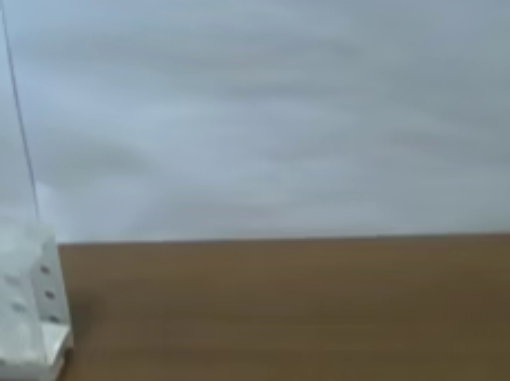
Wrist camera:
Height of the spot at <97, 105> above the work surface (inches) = 4.8
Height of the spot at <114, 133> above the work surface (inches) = 3.9
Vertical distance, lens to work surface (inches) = 11.5
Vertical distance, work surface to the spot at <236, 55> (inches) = 6.2
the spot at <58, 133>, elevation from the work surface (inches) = 4.0
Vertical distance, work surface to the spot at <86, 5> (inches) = 7.8
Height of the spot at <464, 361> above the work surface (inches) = 0.0
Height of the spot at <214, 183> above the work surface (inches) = 2.1
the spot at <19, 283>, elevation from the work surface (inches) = 2.9
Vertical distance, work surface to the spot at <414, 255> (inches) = 0.0
